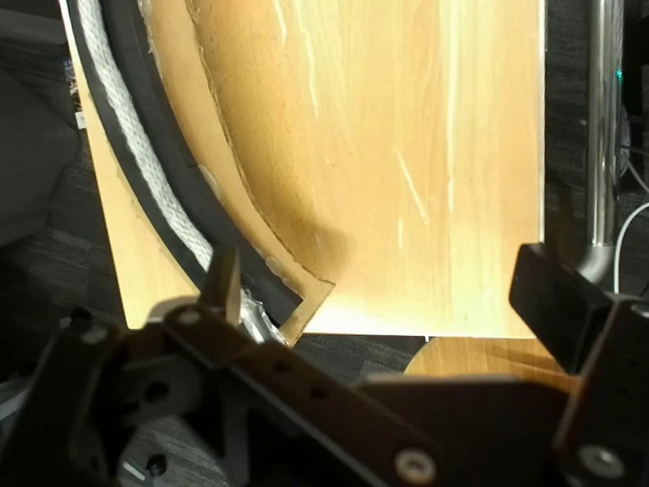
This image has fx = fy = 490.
What depth does the camera see the wooden counter near (374, 135) at? Tell me briefly.
Approximately 45.9 cm.
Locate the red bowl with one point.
This image doesn't seem to have a red bowl in it.
How far into the scene is the black curved strip near (176, 149), counting from the camera? Tell me briefly.
43.5 cm, roughly.
